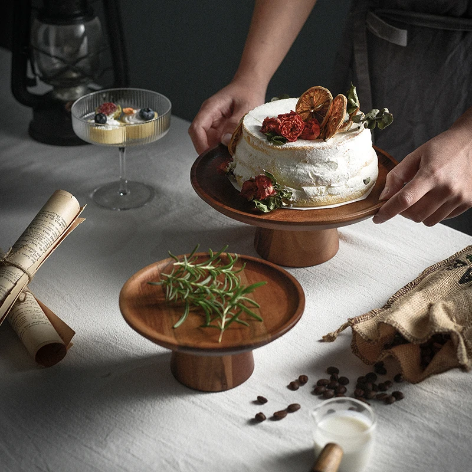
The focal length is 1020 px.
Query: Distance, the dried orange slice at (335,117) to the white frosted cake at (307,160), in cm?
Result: 6.1
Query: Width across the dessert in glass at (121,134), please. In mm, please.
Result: 123
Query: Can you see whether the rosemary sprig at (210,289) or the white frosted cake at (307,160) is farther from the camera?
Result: white frosted cake
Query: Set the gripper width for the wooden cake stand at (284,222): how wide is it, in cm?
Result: 21.4
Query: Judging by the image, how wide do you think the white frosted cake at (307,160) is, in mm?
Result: 171
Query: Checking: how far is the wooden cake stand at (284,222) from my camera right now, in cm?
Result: 116.2
